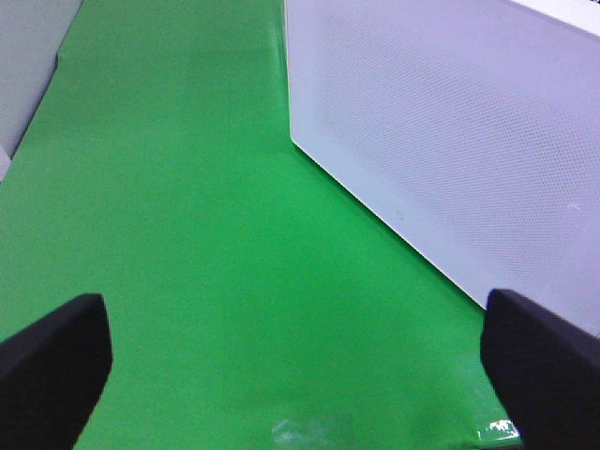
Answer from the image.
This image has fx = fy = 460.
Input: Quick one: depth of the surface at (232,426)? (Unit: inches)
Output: Approx. 13.8 in.
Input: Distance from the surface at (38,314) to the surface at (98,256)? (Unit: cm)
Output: Approx. 7.4 cm.
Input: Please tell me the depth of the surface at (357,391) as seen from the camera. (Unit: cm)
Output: Approx. 36.4 cm.
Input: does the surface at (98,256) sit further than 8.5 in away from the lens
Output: Yes.
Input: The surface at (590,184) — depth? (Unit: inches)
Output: Approx. 10.6 in.
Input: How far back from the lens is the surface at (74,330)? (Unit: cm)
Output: Approx. 10.2 cm.
